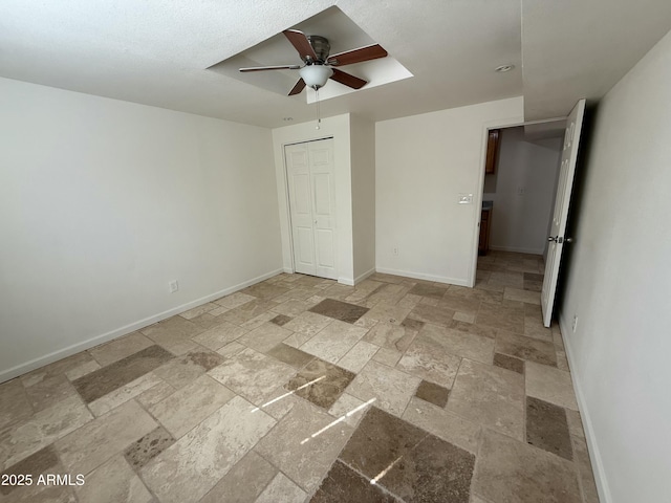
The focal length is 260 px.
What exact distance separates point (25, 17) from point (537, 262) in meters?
6.13

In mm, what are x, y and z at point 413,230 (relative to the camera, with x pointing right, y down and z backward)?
(1137, -313, -3836)

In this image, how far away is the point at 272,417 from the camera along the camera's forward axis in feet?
5.43

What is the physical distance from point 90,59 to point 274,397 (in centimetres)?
258

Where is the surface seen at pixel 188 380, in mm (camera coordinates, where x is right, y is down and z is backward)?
(-1120, 984, -2004)

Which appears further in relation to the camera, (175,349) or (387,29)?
(175,349)

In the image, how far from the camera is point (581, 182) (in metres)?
2.50

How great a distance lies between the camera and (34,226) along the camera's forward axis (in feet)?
6.98

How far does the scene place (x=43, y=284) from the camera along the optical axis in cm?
221

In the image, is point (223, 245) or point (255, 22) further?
point (223, 245)

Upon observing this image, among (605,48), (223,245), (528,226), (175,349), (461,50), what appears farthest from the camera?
(528,226)

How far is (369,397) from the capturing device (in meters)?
1.78

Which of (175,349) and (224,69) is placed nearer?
(224,69)

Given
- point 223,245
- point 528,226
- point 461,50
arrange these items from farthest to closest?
point 528,226 > point 223,245 > point 461,50

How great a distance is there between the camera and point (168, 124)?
282 centimetres

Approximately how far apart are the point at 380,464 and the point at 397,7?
2319mm

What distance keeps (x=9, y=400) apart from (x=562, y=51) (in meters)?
4.04

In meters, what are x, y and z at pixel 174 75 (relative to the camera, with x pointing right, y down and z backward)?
(-1.24, -1.36, -2.04)

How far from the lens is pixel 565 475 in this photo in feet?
4.18

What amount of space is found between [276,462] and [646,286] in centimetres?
188

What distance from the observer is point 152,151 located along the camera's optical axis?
8.96ft

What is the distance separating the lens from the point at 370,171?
3.85 metres

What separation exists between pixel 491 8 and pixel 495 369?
7.48ft
